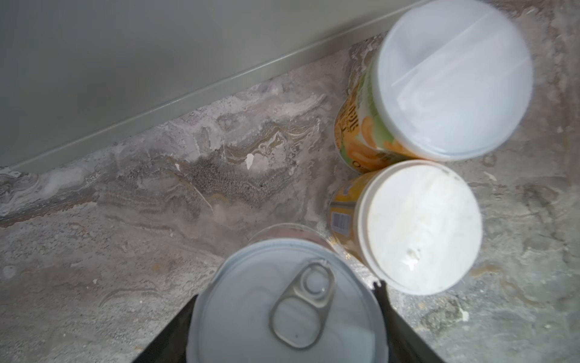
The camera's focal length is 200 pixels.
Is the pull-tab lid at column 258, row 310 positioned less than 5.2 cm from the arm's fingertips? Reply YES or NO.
YES
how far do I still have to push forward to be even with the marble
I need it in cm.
8.0 cm
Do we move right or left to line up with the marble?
left
